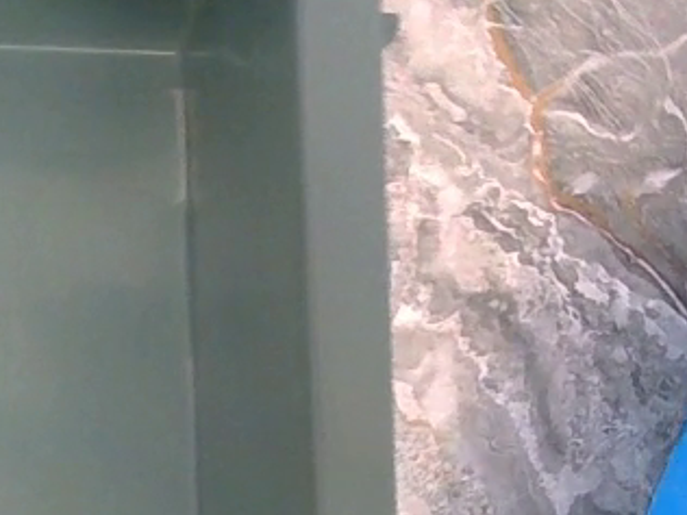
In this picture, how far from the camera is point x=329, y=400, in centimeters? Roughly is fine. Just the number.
9
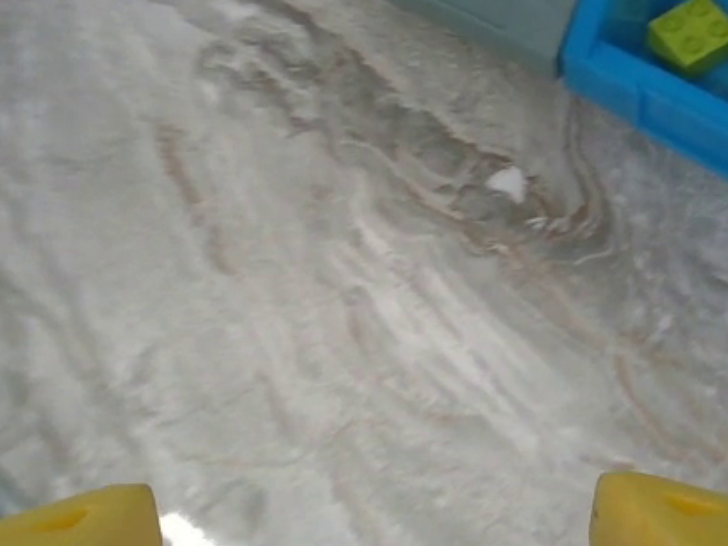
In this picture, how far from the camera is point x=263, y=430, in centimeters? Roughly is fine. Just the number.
36
